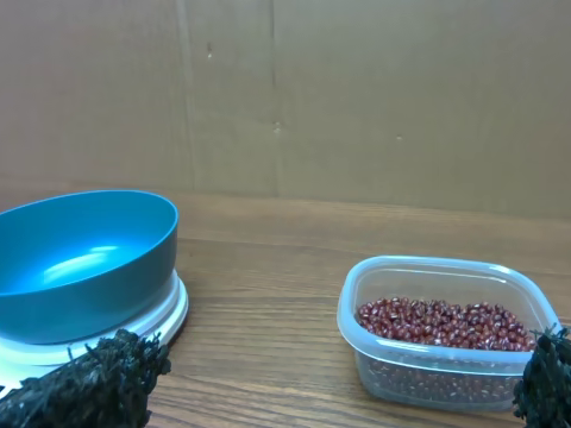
(1) For alignment with the white scale at (6, 362), how should the TCP move sideways and vertically in the tool frame?
[1] right by 25 centimeters and down by 15 centimeters
[2] right by 25 centimeters and up by 15 centimeters
[3] left by 25 centimeters and up by 15 centimeters
[4] left by 25 centimeters and down by 15 centimeters
Solution: 4
(2) From the fingertips, how far forward (along the gripper axis) is the white scale at (6, 362)?
[1] 29 centimeters
[2] 14 centimeters
Solution: 2
(3) Compute the lateral displacement of the blue bowl at (71, 256) from the center of the fingertips.
[1] left by 27 centimeters
[2] right by 27 centimeters
Solution: 1
(4) Along the gripper's pointing direction, how far is the fingertip plane from the blue bowl at (71, 256)?
[1] 25 centimeters
[2] 74 centimeters
[3] 43 centimeters
Solution: 1
